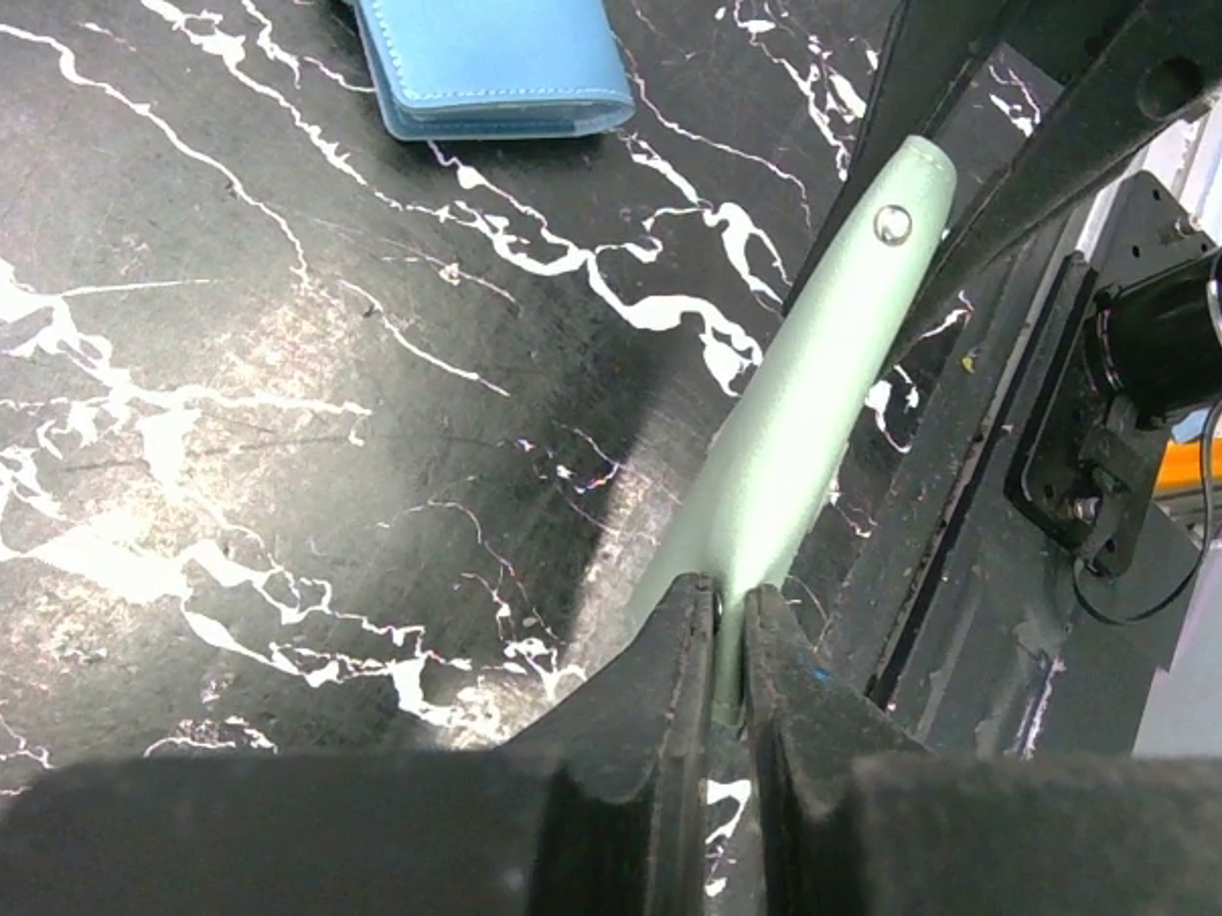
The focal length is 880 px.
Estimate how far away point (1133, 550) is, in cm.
37.6
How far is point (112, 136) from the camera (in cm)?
21.8
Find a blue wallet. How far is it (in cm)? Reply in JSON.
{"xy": [491, 61], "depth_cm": 24.8}
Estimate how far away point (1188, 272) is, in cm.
34.6
